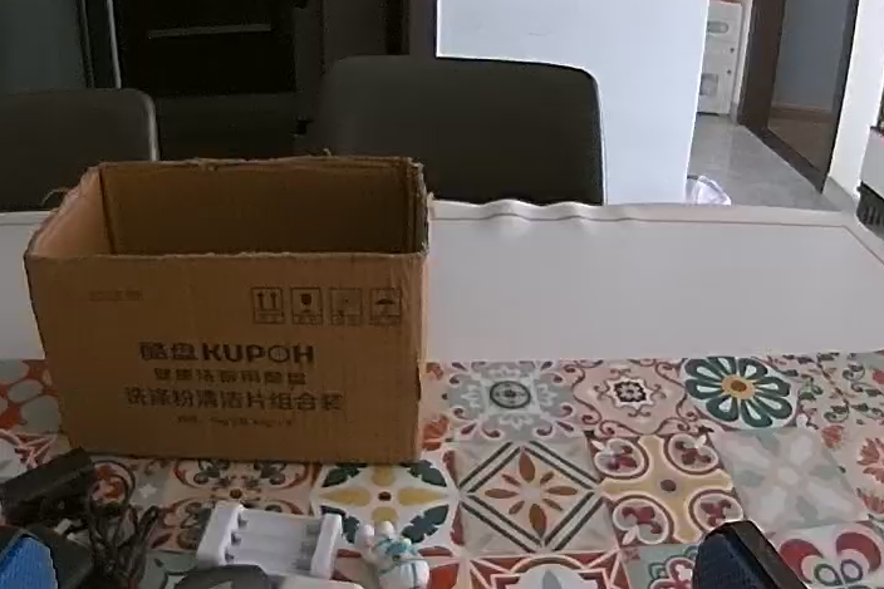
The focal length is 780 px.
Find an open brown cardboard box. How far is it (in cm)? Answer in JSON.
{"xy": [235, 324], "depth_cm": 43.0}
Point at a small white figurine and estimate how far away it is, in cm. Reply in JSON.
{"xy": [394, 563], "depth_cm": 39.2}
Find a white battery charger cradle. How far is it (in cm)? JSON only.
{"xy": [266, 538], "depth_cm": 43.0}
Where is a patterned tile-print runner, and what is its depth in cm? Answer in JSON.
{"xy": [737, 450], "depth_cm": 49.2}
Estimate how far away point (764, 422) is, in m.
0.52
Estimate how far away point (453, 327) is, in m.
0.63
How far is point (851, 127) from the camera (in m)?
2.55
